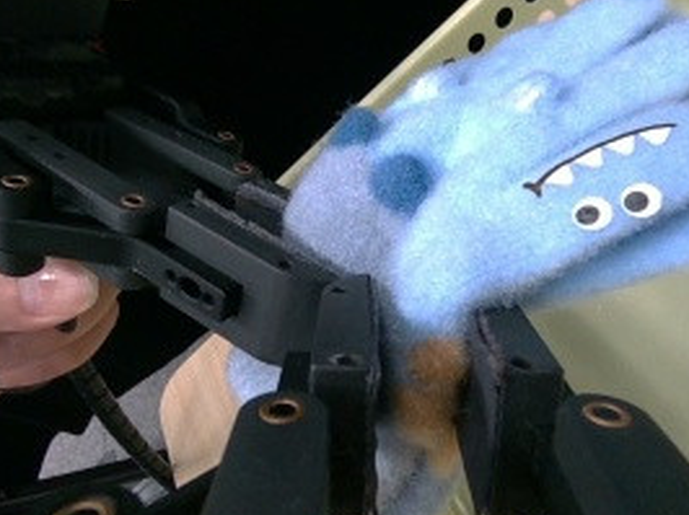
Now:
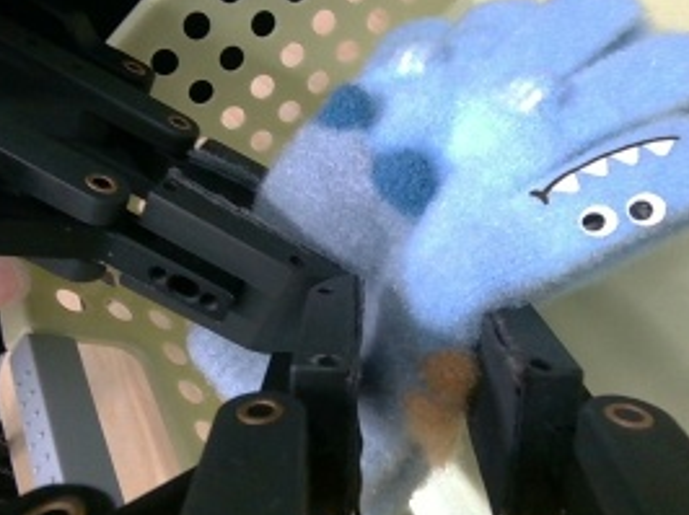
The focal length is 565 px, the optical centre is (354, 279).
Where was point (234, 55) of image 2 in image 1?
hidden
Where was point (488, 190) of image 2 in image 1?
moved
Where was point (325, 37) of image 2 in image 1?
hidden
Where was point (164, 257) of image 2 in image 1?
moved
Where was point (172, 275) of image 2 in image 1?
on the gripper
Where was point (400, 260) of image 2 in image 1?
moved
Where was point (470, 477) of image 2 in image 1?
hidden
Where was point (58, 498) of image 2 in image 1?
on the gripper
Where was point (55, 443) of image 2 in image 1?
hidden
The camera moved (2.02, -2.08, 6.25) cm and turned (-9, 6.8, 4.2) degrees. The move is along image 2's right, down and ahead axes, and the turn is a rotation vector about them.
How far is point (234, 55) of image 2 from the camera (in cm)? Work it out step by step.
In image 1: hidden, so can't triangulate
Estimated depth ≈ 18.6 cm
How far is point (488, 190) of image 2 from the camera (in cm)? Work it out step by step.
In image 1: it moved, so can't triangulate
Estimated depth ≈ 9.0 cm
